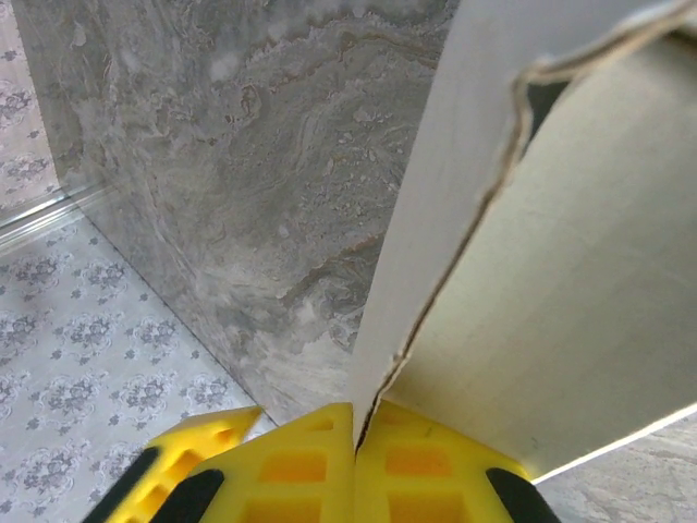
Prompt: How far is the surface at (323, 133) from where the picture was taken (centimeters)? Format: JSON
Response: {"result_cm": 23.4}

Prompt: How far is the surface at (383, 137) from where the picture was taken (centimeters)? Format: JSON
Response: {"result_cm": 21.0}

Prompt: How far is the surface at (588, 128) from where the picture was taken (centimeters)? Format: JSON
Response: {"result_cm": 5.4}

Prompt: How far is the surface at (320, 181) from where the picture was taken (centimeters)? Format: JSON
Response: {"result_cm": 25.8}

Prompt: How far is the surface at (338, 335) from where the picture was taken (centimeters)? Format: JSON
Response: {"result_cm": 34.7}

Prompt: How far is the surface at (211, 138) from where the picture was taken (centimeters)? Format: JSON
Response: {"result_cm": 30.5}

